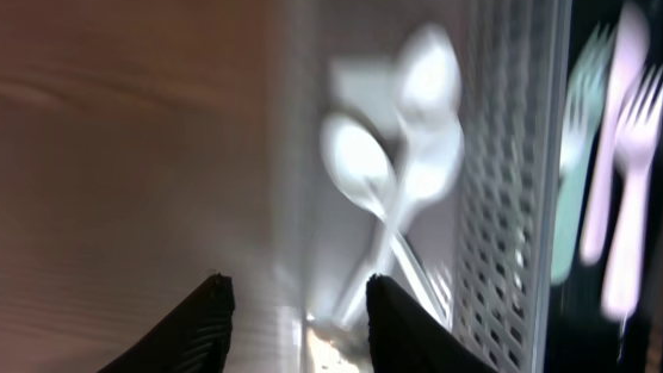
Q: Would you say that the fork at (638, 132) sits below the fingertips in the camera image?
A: no
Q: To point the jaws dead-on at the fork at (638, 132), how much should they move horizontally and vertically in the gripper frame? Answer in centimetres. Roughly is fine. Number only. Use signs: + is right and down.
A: [23, 2]
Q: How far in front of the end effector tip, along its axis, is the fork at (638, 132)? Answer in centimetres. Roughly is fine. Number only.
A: 16
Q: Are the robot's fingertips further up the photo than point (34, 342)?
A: yes
